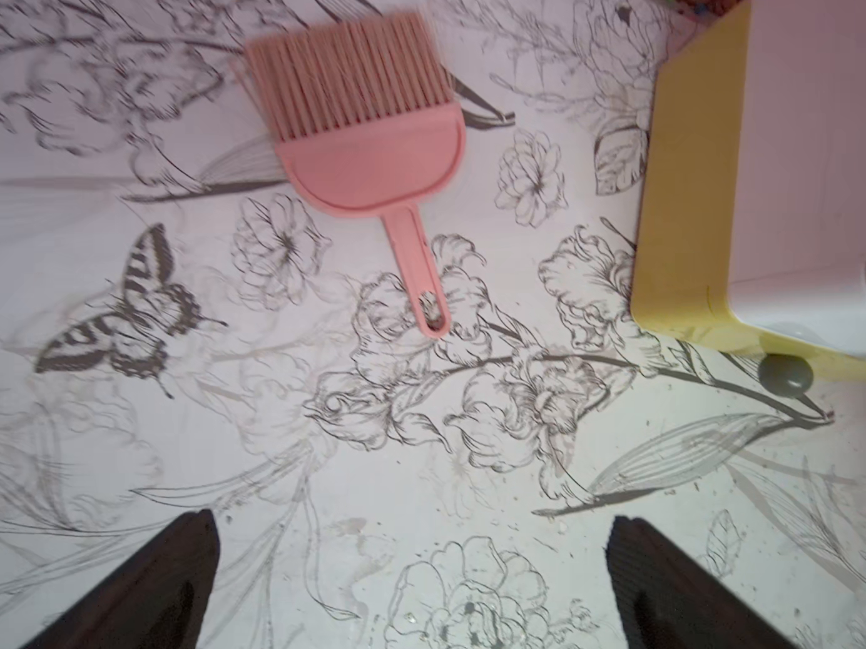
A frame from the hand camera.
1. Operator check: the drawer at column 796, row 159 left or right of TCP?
Right.
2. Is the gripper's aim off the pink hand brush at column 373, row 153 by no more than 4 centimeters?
No.
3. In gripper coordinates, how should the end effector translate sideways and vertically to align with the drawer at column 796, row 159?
Right 19.4 centimeters, then up 5.2 centimeters.
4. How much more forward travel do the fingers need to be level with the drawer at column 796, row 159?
About 15.8 centimeters.
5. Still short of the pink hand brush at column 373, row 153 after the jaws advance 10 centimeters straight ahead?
Yes.
